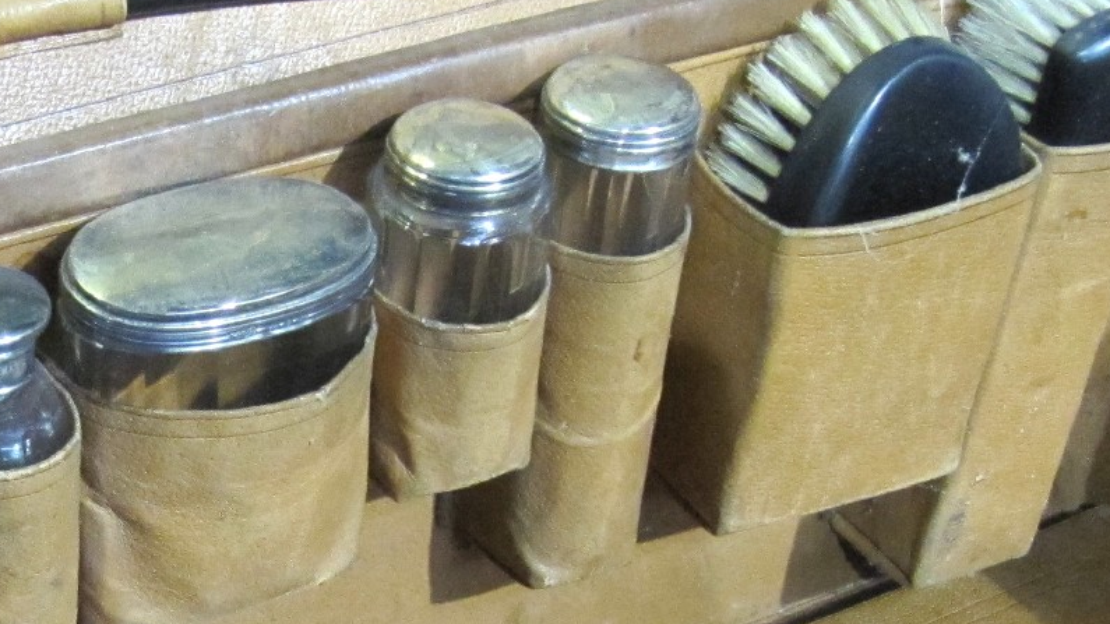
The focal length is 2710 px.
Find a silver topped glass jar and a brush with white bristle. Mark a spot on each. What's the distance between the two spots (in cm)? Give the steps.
Silver topped glass jar: pixel (217, 295), depth ~ 65.4 cm
Brush with white bristle: pixel (857, 117), depth ~ 71.6 cm
Gap across the image ~ 17.8 cm
Depth gap = 71.6 - 65.4 = 6.2 cm
Straight-line distance = sqrt(gap across the image**2 + depth gap**2) = sqrt(17.8**2 + 6.2**2) = 18.8 cm
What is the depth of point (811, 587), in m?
0.926
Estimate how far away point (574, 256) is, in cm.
71.5
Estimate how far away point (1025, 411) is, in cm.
80.5
